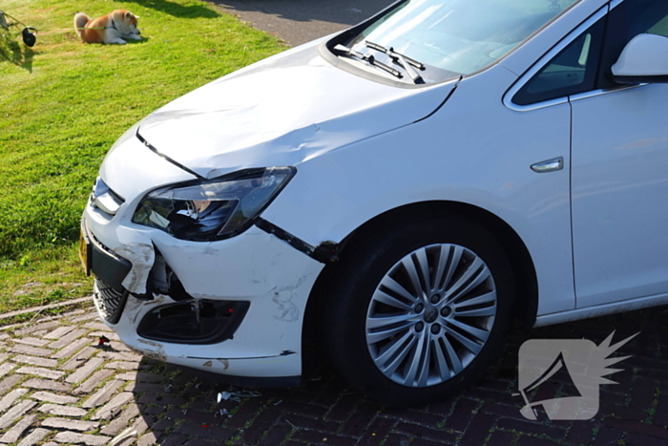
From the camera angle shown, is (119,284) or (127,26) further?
(127,26)

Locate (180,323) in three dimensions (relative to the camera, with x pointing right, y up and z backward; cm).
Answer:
(-62, -40, -288)

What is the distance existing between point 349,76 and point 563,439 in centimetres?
183

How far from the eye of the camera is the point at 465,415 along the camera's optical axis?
3.09 meters

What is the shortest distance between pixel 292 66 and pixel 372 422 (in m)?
1.82

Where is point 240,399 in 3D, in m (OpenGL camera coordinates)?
(-0.43, -0.81, -3.27)

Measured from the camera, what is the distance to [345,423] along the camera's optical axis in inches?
121

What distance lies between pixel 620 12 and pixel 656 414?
5.58 feet

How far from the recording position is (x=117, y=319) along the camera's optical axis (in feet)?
9.81

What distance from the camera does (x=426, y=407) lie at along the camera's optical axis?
3150 millimetres

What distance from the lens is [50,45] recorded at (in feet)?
40.2

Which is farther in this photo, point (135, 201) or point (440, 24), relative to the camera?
point (440, 24)

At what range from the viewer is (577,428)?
117 inches

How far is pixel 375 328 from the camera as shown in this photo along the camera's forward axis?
287 centimetres

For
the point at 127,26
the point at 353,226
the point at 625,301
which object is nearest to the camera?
the point at 353,226

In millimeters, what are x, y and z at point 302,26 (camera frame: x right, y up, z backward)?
(-541, 3324, -12055)

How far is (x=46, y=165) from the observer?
6.46 meters

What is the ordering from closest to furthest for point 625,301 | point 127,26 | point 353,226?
point 353,226 → point 625,301 → point 127,26

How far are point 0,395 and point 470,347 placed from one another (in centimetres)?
223

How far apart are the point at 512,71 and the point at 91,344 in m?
2.56

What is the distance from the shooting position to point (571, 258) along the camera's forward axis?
9.82ft

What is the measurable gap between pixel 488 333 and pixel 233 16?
11507 mm

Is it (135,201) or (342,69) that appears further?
(342,69)
